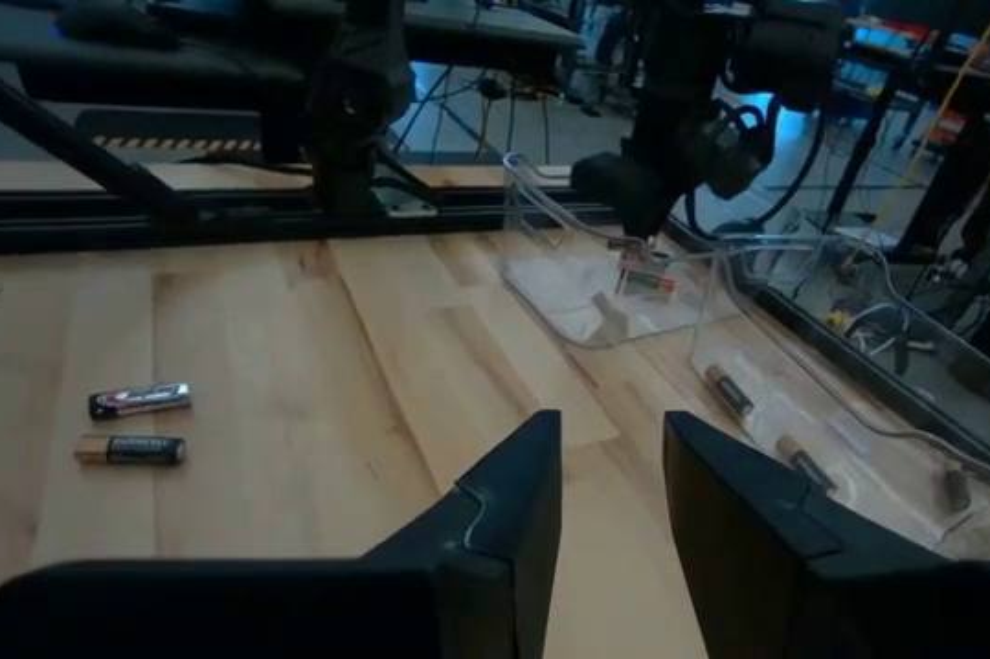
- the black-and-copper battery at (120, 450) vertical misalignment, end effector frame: Down 11.2 centimeters.
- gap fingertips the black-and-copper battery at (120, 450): 31.7 centimeters.
